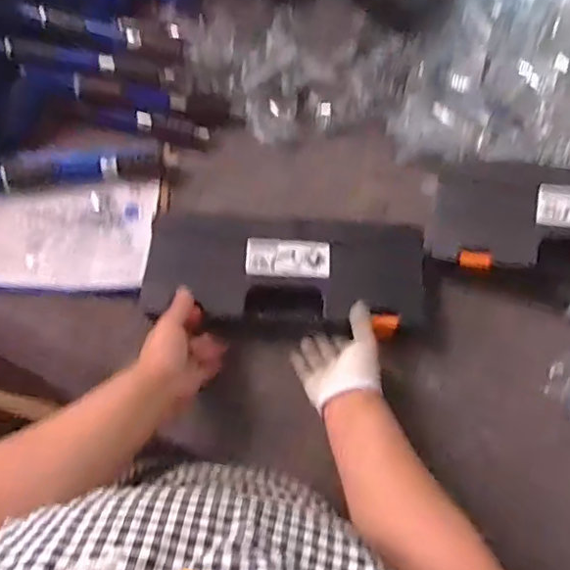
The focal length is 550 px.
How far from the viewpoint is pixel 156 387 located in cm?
54.5

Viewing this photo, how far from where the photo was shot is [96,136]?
73.2 cm

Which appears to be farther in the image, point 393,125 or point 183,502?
point 393,125

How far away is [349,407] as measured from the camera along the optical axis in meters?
0.546

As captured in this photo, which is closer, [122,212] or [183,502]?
[183,502]

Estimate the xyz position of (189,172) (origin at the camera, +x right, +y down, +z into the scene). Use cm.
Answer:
(-13.4, -15.9, 75.6)

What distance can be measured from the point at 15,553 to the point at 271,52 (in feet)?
2.181

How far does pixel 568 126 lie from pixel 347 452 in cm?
53.5

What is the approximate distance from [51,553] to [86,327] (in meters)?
0.424

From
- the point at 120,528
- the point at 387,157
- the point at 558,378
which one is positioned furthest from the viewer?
the point at 387,157

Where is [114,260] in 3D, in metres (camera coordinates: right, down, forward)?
(-0.219, -0.035, 0.702)

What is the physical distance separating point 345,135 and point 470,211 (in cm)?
20.4

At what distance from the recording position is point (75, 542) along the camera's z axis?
11.47 inches

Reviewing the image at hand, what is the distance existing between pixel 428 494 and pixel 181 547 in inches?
9.13

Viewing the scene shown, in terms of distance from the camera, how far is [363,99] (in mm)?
764

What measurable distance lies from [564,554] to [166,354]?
55.3 centimetres

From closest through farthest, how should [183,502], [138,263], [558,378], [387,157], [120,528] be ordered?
[120,528], [183,502], [558,378], [138,263], [387,157]

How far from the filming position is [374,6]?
754 millimetres

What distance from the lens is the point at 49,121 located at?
0.719m

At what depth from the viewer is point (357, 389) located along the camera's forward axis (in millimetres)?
554

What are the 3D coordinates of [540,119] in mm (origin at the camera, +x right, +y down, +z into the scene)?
(344, -226, 727)

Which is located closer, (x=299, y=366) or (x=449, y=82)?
(x=299, y=366)

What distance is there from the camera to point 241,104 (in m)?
0.758
